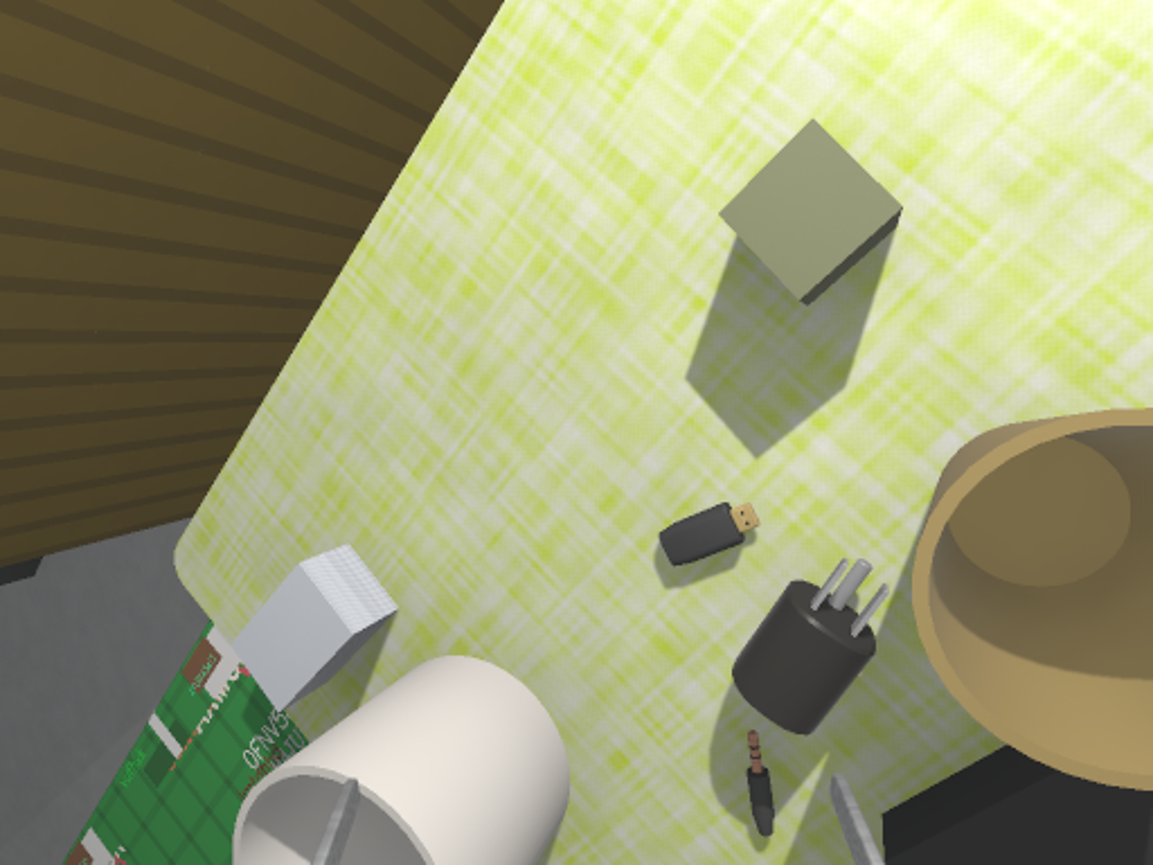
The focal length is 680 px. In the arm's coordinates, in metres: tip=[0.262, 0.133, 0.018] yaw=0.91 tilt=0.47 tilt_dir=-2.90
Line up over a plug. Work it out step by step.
Plug: at (708, 532)
Spot straight below the gripper: (709, 594)
Offset right in the image ~ 0.002 m
Offset up in the image ~ 0.024 m
Image right, in the arm's axes = (cos(yaw), sin(yaw)) = (cos(0.91), sin(0.91)) = (0.614, 0.790)
Image up, in the arm's axes = (-sin(yaw), cos(yaw)) = (-0.790, 0.614)
Move = offset right * image right + offset up * image up = 0.002 * (0.614, 0.790) + 0.024 * (-0.790, 0.614) = (-0.018, 0.016) m
Target = tip + move = (0.262, 0.133) + (-0.018, 0.016) = (0.244, 0.149) m
Length of the move = sqrt((-0.018)**2 + 0.016**2) = 0.024 m
Lined up already (within 0.02 m)? 0.024 >= 0.02, so no
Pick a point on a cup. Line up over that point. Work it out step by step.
Cup: at (1048, 589)
Spot straight below the gripper: (709, 594)
Offset right in the image ~ 0.096 m
Offset up in the image ~ 0.016 m
Image right, in the arm's axes = (cos(yaw), sin(yaw)) = (cos(0.91), sin(0.91)) = (0.614, 0.790)
Image up, in the arm's axes = (-sin(yaw), cos(yaw)) = (-0.790, 0.614)
Move = offset right * image right + offset up * image up = 0.096 * (0.614, 0.790) + 0.016 * (-0.790, 0.614) = (0.046, 0.086) m
Target = tip + move = (0.262, 0.133) + (0.046, 0.086) = (0.308, 0.219) m
Length of the move = sqrt(0.046**2 + 0.086**2) = 0.098 m
Lined up already (within 0.02 m)? 0.098 >= 0.02, so no
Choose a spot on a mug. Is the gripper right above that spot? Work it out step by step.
Mug: at (426, 771)
Spot straight below the gripper: (709, 594)
Offset right in the image ~ -0.074 m
Offset up in the image ~ -0.045 m
Image right, in the arm's axes = (cos(yaw), sin(yaw)) = (cos(0.91), sin(0.91)) = (0.614, 0.790)
Image up, in the arm's axes = (-sin(yaw), cos(yaw)) = (-0.790, 0.614)
Move = offset right * image right + offset up * image up = -0.074 * (0.614, 0.790) + (-0.045) * (-0.790, 0.614) = (-0.010, -0.086) m
Target = tip + move = (0.262, 0.133) + (-0.010, -0.086) = (0.252, 0.047) m
Length of the move = sqrt((-0.010)**2 + (-0.086)**2) = 0.087 m
Lined up (within 0.02 m)? 0.087 >= 0.02, so no
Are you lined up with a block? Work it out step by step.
Block: at (1019, 818)
Spot straight below the gripper: (709, 594)
Offset right in the image ~ 0.089 m
Offset up in the image ~ -0.043 m
Image right, in the arm's axes = (cos(yaw), sin(yaw)) = (cos(0.91), sin(0.91)) = (0.614, 0.790)
Image up, in the arm's axes = (-sin(yaw), cos(yaw)) = (-0.790, 0.614)
Move = offset right * image right + offset up * image up = 0.089 * (0.614, 0.790) + (-0.043) * (-0.790, 0.614) = (0.089, 0.044) m
Target = tip + move = (0.262, 0.133) + (0.089, 0.044) = (0.351, 0.177) m
Length of the move = sqrt(0.089**2 + 0.044**2) = 0.099 m
Lined up (within 0.02 m)? 0.099 >= 0.02, so no
